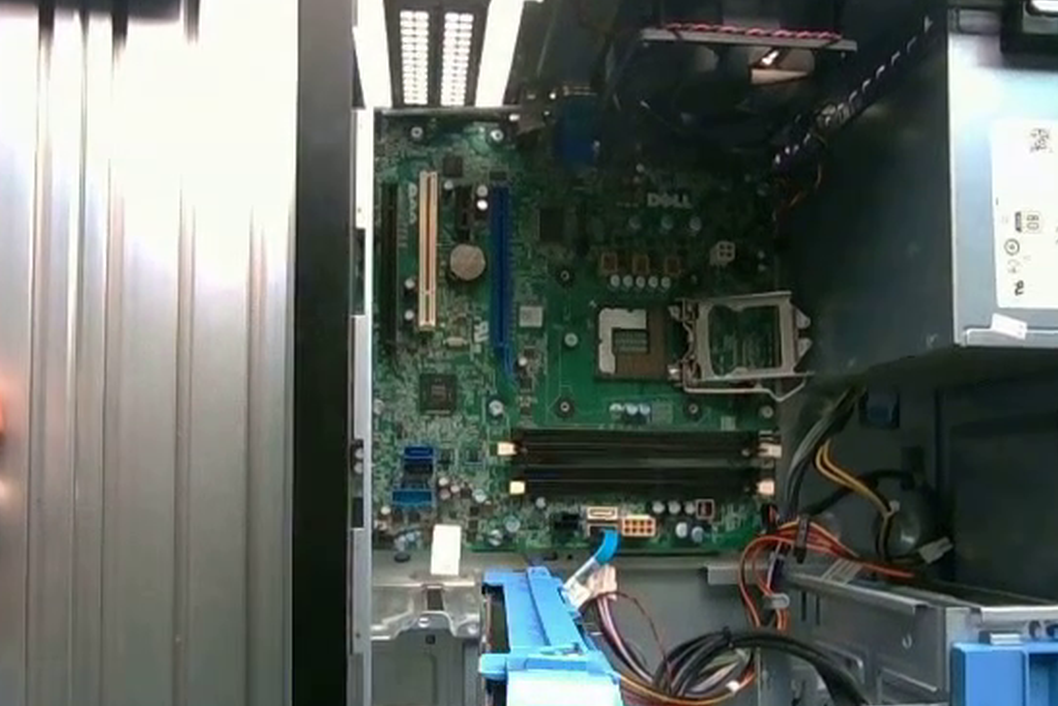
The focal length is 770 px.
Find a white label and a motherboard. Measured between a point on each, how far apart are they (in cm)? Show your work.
White label: pixel (1041, 157), depth ≈ 31.2 cm
Motherboard: pixel (588, 345), depth ≈ 43.7 cm
Difference across the image ≈ 18.2 cm
Depth difference = 43.7 − 31.2 = 12.5 cm
Total distance = √(difference across the image² + depth difference²) = √(18.2² + 12.5²) = 22.1 cm
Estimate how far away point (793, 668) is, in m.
0.399
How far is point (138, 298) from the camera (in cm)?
43.3
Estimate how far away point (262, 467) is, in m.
0.437
